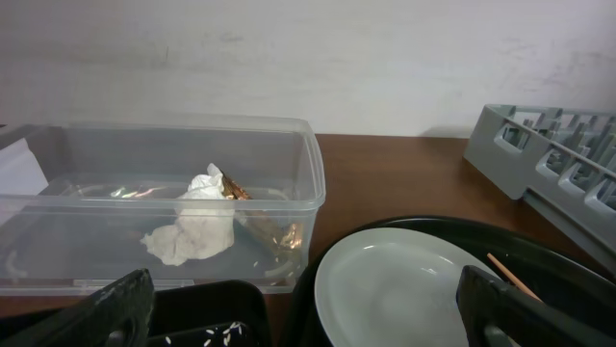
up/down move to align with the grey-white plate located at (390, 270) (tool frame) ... 16.0 cm down.
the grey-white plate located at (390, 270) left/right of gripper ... Right.
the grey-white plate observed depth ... 32.4 cm.
